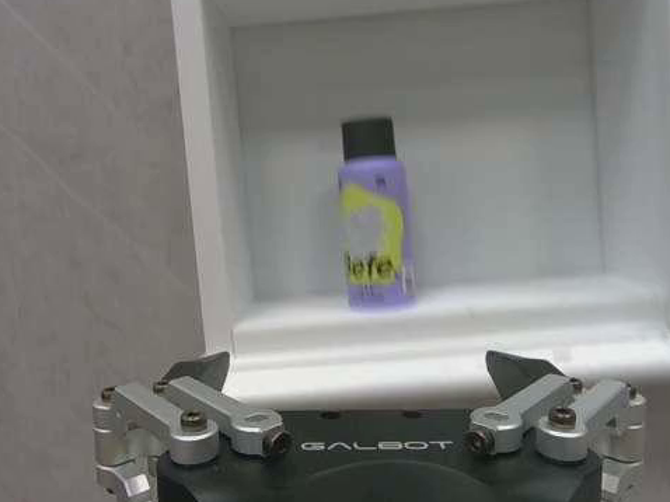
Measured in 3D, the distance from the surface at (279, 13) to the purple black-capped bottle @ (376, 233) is 15.4 cm.
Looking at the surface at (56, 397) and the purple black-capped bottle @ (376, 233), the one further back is the surface at (56, 397).
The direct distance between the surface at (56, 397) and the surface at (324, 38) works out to 34.1 cm.
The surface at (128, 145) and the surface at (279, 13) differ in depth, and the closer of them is the surface at (279, 13).
